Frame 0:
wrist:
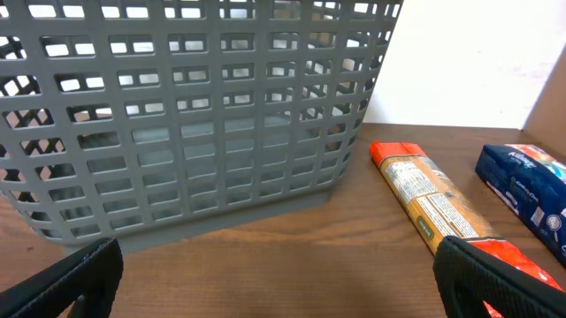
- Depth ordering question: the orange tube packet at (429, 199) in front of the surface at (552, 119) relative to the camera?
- Yes.
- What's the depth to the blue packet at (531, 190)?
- ~35.8 cm.
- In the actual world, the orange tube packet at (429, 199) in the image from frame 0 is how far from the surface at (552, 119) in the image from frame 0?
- ~43.7 cm.
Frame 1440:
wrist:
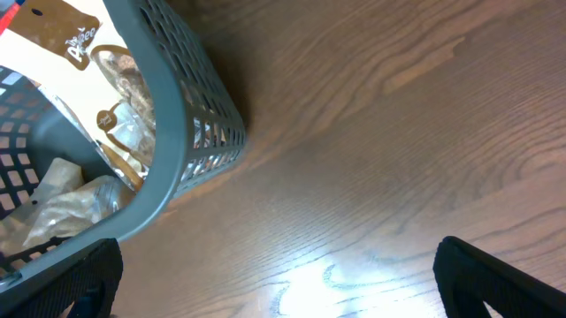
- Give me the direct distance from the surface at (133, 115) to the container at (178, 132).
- ~19.3 cm.
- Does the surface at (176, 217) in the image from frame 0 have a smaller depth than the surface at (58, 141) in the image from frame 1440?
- Yes.
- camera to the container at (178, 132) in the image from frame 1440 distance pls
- ~15.8 cm.
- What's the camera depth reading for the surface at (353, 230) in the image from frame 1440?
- ~41.0 cm.
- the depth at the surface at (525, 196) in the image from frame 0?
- ~36.5 cm.
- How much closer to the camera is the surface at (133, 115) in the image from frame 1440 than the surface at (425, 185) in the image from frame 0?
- 5.7 cm.
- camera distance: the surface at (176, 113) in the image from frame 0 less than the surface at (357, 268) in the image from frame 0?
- Yes.
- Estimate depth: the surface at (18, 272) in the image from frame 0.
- ~27.3 cm.
